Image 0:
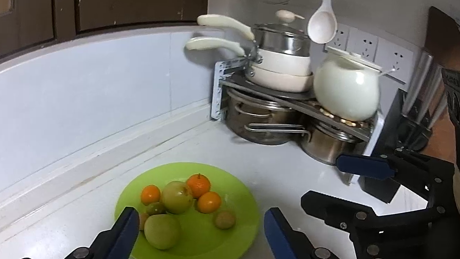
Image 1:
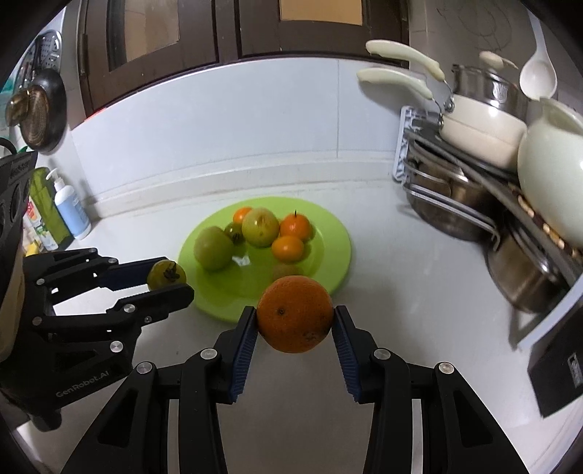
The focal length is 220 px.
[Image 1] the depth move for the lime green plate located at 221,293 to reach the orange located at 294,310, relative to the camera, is closer
